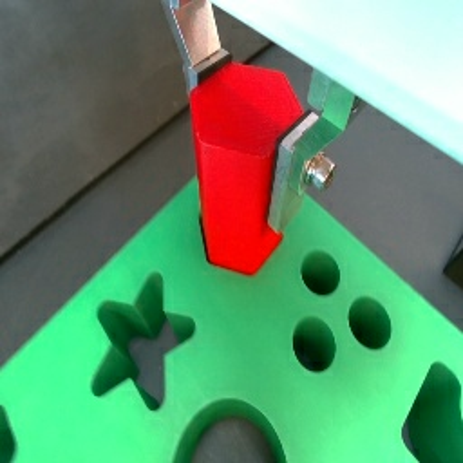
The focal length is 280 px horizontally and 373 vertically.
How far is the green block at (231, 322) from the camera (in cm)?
15.3
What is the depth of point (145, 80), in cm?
27.6
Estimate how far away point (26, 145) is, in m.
0.233
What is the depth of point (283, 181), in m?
0.116
